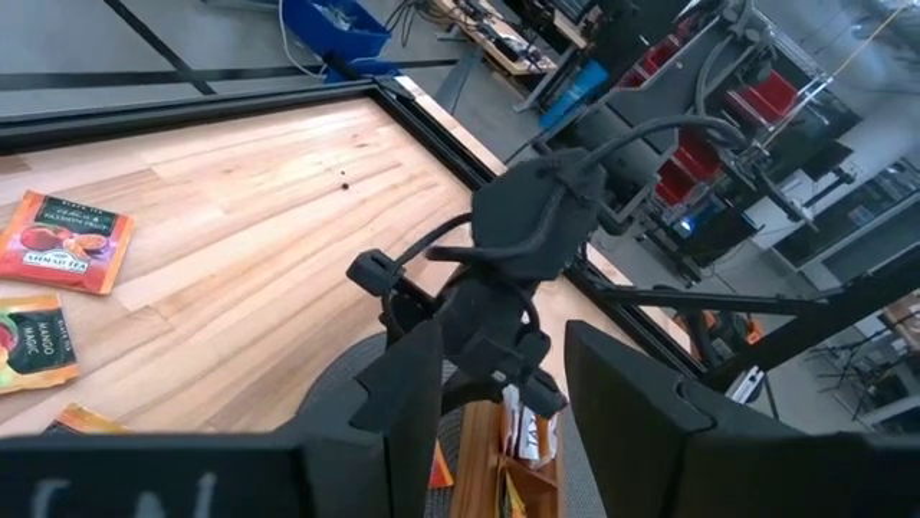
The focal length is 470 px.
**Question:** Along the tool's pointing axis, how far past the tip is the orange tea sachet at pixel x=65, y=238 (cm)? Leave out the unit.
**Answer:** 21.1

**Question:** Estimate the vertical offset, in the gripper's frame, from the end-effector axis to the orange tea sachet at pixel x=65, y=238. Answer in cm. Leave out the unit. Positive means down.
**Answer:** 3.8

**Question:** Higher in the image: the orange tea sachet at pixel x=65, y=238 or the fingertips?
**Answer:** the orange tea sachet at pixel x=65, y=238

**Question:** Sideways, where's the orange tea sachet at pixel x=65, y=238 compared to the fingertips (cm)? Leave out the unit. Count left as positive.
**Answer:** 29.0

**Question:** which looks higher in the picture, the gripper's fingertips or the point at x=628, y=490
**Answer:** the gripper's fingertips

